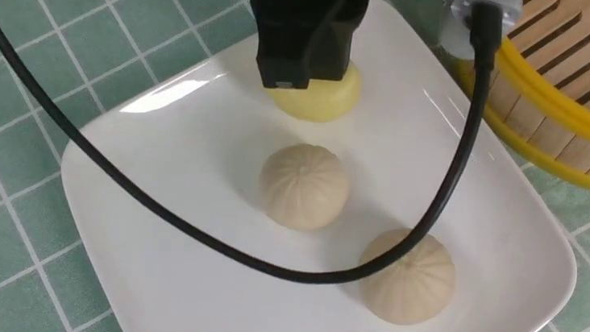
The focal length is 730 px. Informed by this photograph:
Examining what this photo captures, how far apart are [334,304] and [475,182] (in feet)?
0.369

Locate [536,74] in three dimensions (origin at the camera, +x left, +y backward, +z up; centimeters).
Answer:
(-12.9, -41.0, 4.9)

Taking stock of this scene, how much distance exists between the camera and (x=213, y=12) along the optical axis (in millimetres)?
512

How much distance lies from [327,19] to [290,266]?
0.532ft

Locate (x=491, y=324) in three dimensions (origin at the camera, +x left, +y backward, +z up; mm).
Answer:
(-108, -412, -88)

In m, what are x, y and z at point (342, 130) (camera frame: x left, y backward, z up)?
(-0.030, -0.467, 0.022)

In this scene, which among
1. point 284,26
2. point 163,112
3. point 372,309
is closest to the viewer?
point 284,26

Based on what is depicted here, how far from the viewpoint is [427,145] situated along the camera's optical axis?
0.459 m

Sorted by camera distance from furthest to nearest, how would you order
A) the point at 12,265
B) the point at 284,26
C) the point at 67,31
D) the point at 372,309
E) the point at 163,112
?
1. the point at 67,31
2. the point at 163,112
3. the point at 12,265
4. the point at 372,309
5. the point at 284,26

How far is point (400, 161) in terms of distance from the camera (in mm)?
457

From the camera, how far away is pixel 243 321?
1.373ft

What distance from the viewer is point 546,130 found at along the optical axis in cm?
42.8

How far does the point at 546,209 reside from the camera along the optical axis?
425mm

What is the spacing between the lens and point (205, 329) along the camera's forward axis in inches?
16.39

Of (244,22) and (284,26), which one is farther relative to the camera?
(244,22)

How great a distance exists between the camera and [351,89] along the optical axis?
449 millimetres

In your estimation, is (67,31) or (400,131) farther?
(67,31)

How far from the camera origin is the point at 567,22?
1.545ft

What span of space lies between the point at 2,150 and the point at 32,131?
23 mm

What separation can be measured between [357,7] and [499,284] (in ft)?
0.594

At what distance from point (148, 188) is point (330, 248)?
11.9 centimetres

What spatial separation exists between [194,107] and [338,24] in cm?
15.4

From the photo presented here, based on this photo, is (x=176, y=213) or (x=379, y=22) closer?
(x=176, y=213)
